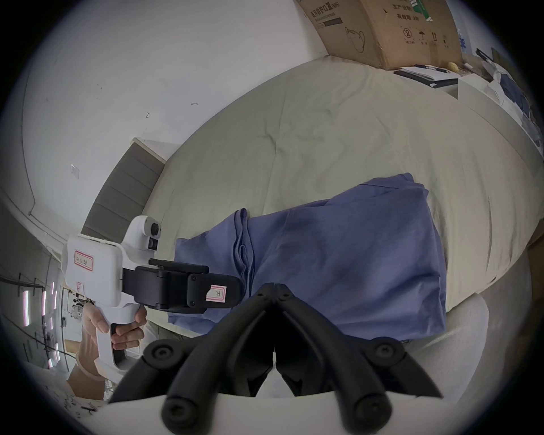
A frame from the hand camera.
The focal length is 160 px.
Please report the distance between the lens and pixel x=249, y=303. Tell me briefly.
=> The camera is 74 millimeters from pixel x=249, y=303.
Along the optical axis, what's the offset from pixel x=309, y=241 to pixel x=312, y=114? Tell me briefly.
=> By about 132 millimeters.
Depth to pixel x=338, y=179, please. Tell me briefly.
=> Roughly 217 millimeters from the viewpoint.
Depth to pixel x=342, y=144, please. Tell me briefly.
=> The depth is 241 millimeters.
What's the depth to pixel x=274, y=150? Tell me briefly.
=> About 326 millimeters from the camera.
From where this photo was taken, how far away is pixel x=333, y=233? Tell me briefly.
=> Approximately 181 millimeters.
